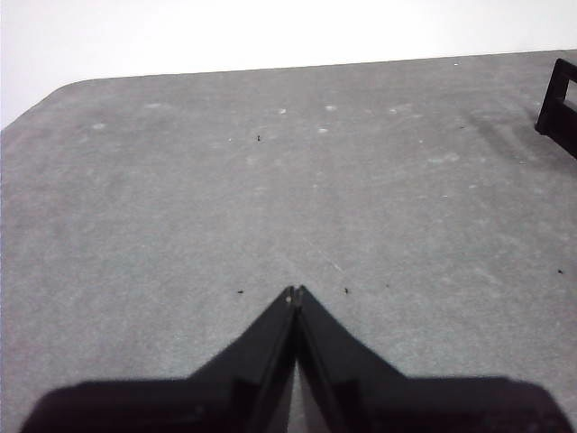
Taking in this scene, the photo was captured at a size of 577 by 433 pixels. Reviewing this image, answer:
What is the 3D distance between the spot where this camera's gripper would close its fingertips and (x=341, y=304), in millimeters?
142

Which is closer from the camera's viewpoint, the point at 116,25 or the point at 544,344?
the point at 544,344

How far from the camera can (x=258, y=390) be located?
0.072 m

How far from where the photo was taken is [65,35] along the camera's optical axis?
0.662m

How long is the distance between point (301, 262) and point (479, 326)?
124mm

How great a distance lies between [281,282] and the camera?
288 mm

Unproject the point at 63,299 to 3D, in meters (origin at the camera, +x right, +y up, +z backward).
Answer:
(-0.161, -0.057, -0.285)

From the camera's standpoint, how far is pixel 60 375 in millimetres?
237

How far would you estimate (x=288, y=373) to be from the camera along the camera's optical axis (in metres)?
0.108

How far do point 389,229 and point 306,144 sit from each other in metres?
0.173

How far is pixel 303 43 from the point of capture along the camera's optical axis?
0.687 metres

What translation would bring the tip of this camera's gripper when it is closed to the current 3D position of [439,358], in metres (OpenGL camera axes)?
(0.082, -0.053, -0.100)

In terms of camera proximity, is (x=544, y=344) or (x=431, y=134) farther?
(x=431, y=134)

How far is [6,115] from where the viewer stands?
2.386 feet

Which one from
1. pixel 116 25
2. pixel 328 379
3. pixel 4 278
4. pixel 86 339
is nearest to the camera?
pixel 328 379

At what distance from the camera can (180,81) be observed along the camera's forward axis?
671 mm

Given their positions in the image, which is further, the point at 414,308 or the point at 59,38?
the point at 59,38

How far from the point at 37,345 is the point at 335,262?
201mm

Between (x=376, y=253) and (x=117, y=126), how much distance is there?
1.286ft

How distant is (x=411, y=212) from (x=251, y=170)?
166 millimetres

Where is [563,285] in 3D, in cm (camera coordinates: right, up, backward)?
(17.7, -4.5, -27.2)

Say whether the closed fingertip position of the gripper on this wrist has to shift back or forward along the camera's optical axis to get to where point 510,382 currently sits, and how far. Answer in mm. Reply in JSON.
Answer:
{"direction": "back", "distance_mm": 76}

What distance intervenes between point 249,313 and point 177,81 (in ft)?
1.711

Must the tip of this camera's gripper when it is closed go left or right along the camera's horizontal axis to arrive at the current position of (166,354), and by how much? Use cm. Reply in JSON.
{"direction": "left", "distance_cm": 7.7}

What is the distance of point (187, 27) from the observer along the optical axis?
2.177 ft

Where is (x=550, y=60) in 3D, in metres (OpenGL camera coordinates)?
(0.405, 0.248, -0.652)

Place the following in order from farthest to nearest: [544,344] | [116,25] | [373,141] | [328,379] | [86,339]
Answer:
[116,25] → [373,141] → [86,339] → [544,344] → [328,379]
